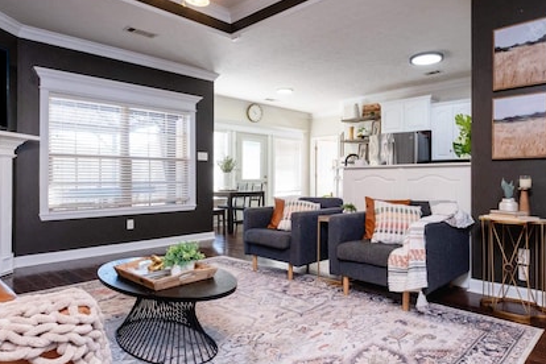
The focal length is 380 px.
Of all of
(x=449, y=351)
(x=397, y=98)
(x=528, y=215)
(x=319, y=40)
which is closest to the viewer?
(x=449, y=351)

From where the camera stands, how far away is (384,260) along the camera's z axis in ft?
8.84

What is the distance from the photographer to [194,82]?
5871mm

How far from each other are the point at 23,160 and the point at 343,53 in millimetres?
3890

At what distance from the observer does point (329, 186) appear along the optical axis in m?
9.13

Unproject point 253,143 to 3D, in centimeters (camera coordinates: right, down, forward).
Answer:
(-36, -84, 824)

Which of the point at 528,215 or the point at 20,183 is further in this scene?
the point at 20,183

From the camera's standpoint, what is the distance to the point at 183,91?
574cm

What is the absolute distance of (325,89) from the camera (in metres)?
6.67

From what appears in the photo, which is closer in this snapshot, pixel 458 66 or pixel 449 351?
pixel 449 351

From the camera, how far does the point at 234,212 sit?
7.16 metres

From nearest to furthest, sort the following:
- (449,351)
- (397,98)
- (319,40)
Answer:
(449,351), (319,40), (397,98)

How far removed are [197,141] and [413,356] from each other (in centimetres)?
463

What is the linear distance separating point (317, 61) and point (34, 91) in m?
3.34

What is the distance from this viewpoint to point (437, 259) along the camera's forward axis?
2.63 meters

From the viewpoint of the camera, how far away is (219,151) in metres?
7.75

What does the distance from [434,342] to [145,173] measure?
174 inches

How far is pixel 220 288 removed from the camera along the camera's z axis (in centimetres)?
215

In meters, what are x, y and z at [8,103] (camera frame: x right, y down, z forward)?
(-2.65, -0.80, 4.24)

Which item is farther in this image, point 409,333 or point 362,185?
point 362,185

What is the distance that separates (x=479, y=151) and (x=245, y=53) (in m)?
3.20

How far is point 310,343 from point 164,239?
377cm

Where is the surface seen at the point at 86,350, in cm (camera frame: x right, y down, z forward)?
(-40, 37, 89)
